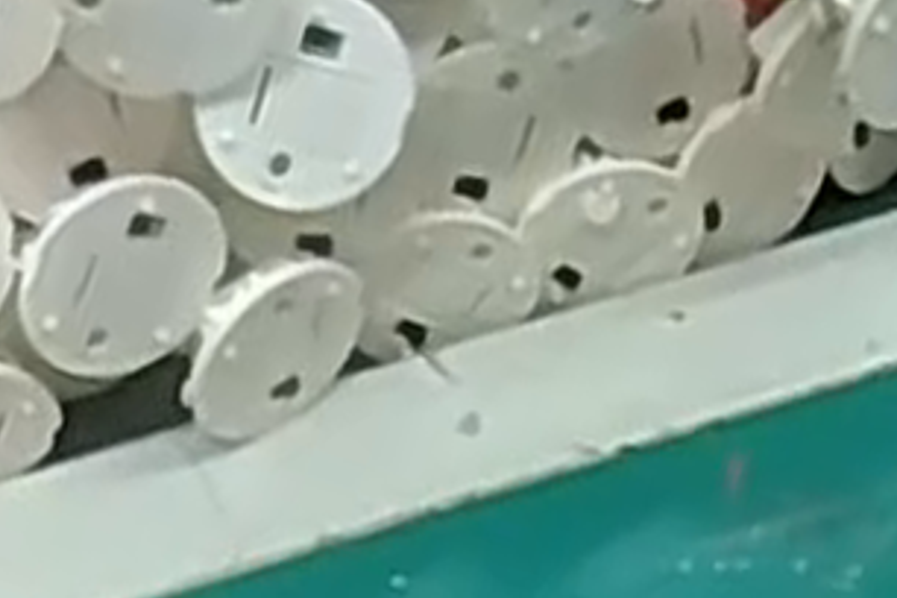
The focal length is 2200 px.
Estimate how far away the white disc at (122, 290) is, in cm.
38.6
